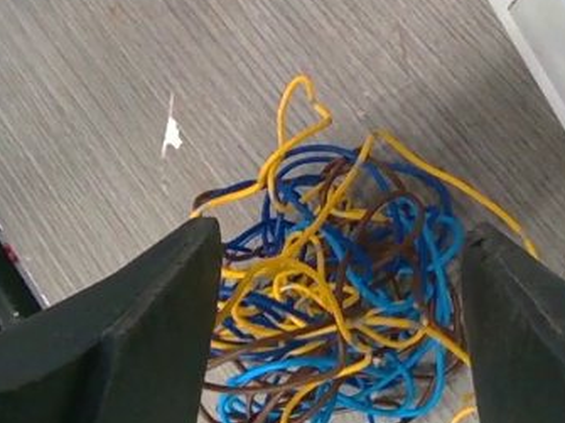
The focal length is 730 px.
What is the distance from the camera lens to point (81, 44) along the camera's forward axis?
28.4cm

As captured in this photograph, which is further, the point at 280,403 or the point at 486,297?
the point at 280,403

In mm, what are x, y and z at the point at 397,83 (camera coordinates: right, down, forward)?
(35, -39, 217)

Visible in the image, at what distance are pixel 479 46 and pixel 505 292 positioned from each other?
116 millimetres

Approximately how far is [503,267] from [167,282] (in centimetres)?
5.0

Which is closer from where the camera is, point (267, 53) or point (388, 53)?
point (388, 53)

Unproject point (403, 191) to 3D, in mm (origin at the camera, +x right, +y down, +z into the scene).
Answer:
(36, -6, 215)

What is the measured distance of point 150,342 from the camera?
0.334ft

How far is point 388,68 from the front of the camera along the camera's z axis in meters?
0.22

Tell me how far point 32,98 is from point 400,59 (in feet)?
0.53

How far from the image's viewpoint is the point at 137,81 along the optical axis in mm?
271

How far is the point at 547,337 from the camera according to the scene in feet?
0.28

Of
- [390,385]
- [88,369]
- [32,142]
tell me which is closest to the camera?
[88,369]

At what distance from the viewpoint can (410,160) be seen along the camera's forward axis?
217 mm

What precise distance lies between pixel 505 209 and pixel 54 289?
0.628 ft

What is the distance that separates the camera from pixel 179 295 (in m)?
0.12

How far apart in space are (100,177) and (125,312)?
200mm

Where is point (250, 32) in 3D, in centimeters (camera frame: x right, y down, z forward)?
(-1.0, -6.0, 24.2)

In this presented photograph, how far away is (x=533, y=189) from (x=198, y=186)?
118mm

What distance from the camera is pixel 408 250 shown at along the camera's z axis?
208 mm

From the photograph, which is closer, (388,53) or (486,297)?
(486,297)

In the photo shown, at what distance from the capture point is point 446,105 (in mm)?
210

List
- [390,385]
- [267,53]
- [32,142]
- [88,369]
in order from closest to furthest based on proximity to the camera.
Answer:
[88,369]
[390,385]
[267,53]
[32,142]
